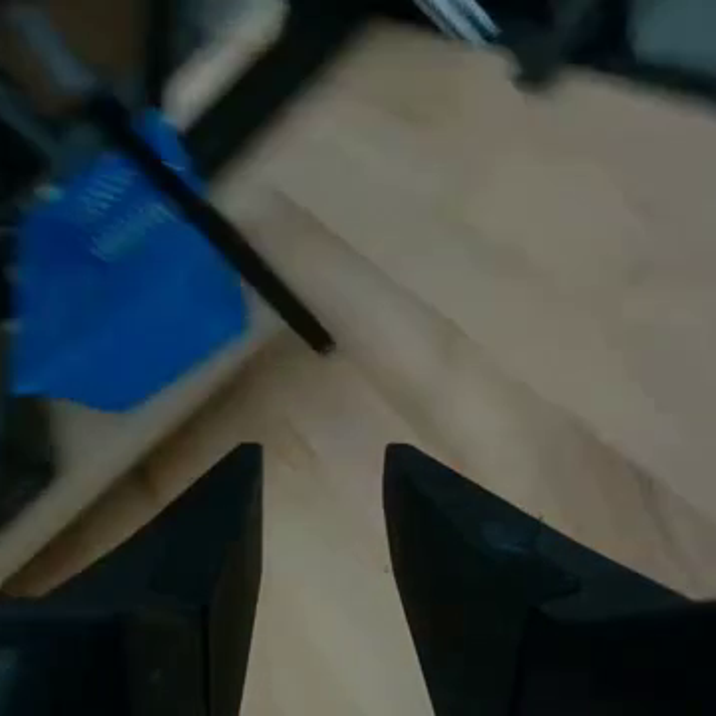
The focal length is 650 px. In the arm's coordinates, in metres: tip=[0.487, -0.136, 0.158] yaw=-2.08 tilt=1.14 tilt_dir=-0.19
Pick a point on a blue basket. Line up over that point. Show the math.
Blue basket: pixel (110, 249)
Going straight down, the gripper lands at: (589, 677)
Gap right in the image: about -0.200 m
Gap up in the image: about 0.273 m
Image right, in the arm's axes = (cos(yaw), sin(yaw)) = (cos(-2.08), sin(-2.08)) = (-0.487, -0.873)
Image up, in the arm's axes = (-sin(yaw), cos(yaw)) = (0.873, -0.487)
Move = gap right * image right + gap up * image up = -0.200 * (-0.487, -0.873) + 0.273 * (0.873, -0.487) = (0.336, 0.042) m
Target = tip + move = (0.487, -0.136) + (0.336, 0.042) = (0.823, -0.094) m
Distance to move = sqrt(0.336^2 + 0.042^2) = 0.339 m
Lined up already (within 0.02 m)? 0.339 >= 0.02, so no
